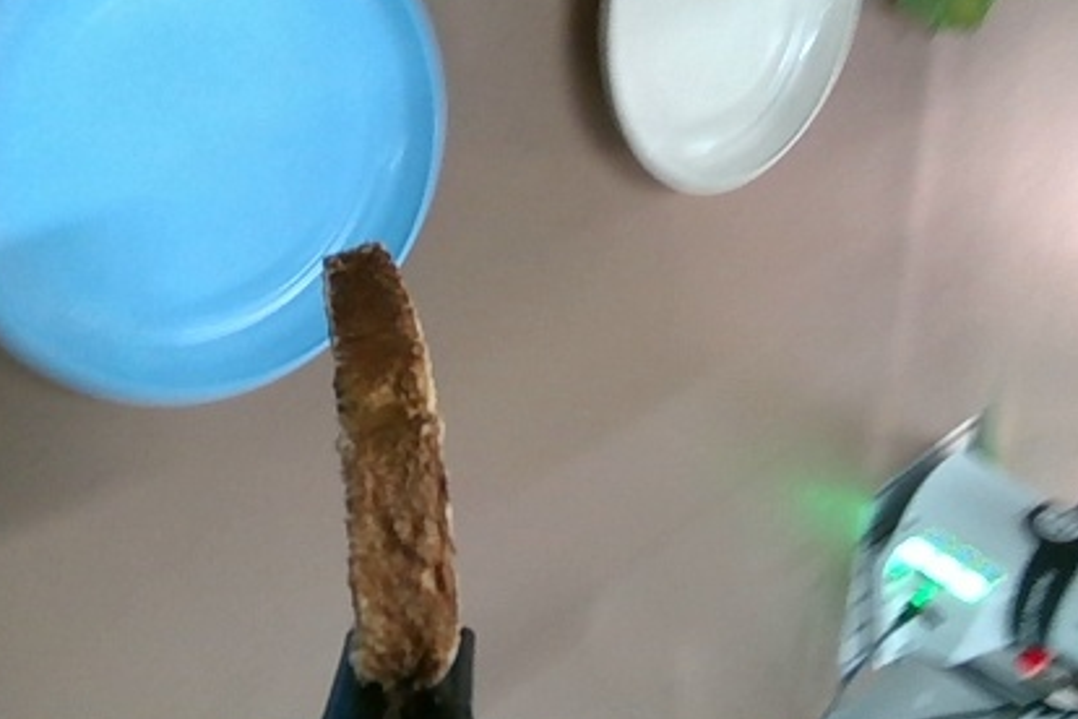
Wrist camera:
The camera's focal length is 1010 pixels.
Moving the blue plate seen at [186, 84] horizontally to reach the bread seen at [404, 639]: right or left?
Right
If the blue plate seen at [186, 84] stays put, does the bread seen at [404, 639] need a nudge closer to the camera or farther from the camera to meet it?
Farther
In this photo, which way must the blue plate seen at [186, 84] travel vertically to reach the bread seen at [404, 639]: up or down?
Down
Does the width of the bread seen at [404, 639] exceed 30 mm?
No
